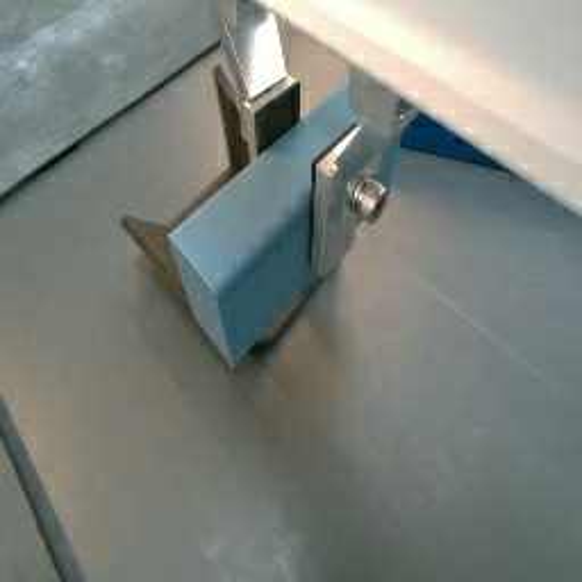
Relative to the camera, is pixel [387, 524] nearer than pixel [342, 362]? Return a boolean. true
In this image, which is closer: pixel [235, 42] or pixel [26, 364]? pixel [235, 42]
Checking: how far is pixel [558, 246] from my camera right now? 10.2 in
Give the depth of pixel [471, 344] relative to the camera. 9.1 in
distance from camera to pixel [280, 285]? 5.7 in
